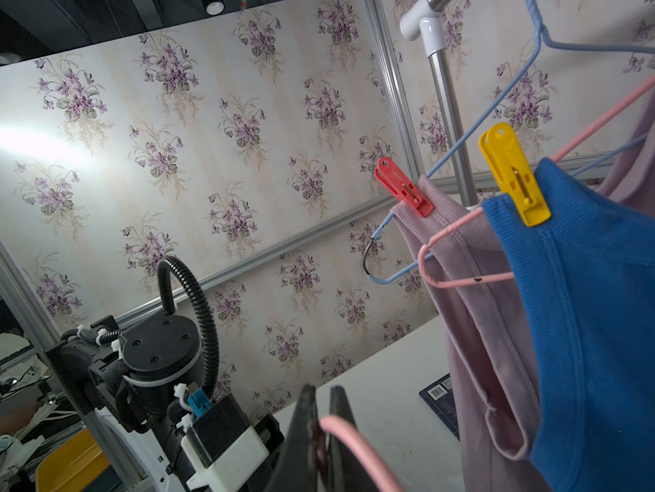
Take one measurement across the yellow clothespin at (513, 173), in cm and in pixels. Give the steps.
Real size ≈ 5.6 cm
Edges: (491, 128), (538, 224)
Size in pixels = √((538 - 491)² + (224 - 128)²) = 107 px
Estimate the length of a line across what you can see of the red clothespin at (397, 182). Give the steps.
Real size ≈ 5.5 cm
Edges: (378, 163), (428, 214)
Size in pixels = √((428 - 378)² + (214 - 163)²) = 71 px
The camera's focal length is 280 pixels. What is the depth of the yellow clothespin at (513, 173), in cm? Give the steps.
Distance from the camera = focal length · real size / size in pixels = 280 · 5.6 / 107 = 14.7 cm
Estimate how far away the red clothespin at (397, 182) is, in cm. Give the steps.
Distance from the camera = focal length · real size / size in pixels = 280 · 5.5 / 71 = 21.7 cm
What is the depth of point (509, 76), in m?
0.543
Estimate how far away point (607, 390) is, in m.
0.164
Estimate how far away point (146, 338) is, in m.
0.241
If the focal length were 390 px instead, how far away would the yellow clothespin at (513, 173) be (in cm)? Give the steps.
Distance from the camera = focal length · real size / size in pixels = 390 · 5.6 / 107 = 20.4 cm
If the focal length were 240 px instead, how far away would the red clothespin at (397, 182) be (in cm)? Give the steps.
Distance from the camera = focal length · real size / size in pixels = 240 · 5.5 / 71 = 18.6 cm
